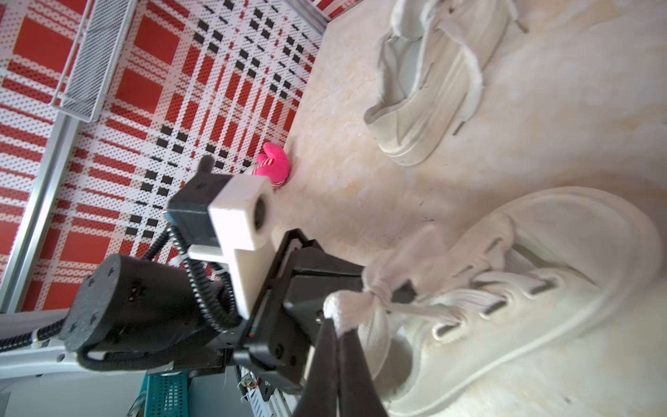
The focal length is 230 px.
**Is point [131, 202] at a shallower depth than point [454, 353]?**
No.

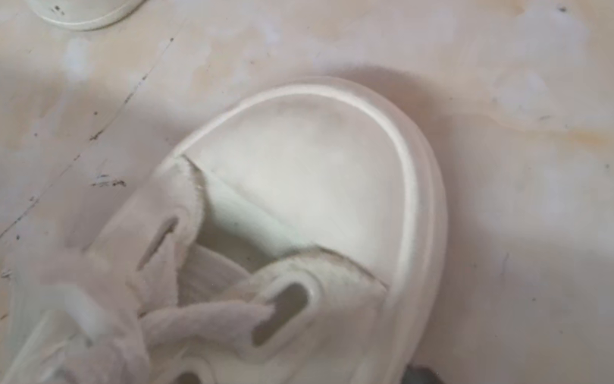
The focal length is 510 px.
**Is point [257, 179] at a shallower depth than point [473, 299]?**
Yes.

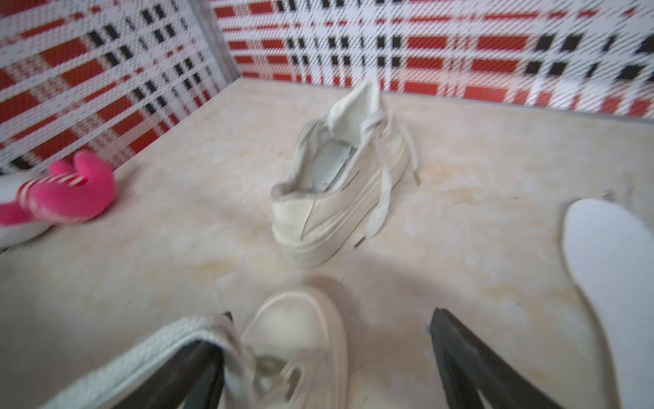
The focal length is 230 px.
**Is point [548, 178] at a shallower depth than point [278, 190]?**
No.

